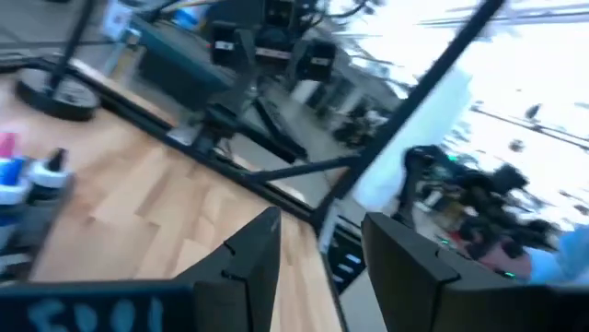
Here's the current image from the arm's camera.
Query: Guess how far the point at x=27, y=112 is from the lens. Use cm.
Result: Approximately 53.7 centimeters
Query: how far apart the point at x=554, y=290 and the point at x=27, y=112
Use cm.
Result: Approximately 73.4 centimeters
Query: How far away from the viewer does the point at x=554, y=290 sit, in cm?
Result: Approximately 3.8 centimeters
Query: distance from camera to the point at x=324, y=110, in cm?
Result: Approximately 408.9 centimeters
